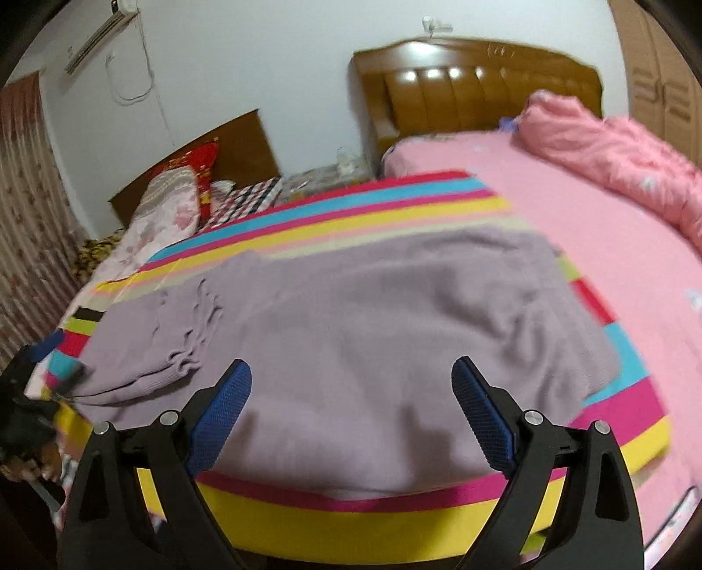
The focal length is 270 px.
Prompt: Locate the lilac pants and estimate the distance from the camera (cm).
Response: 360,316, 23.5 cm

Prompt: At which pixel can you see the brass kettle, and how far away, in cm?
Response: I can't see the brass kettle here.

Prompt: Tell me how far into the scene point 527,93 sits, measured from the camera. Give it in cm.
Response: Approximately 98.5 cm.

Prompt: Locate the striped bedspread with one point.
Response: 373,509

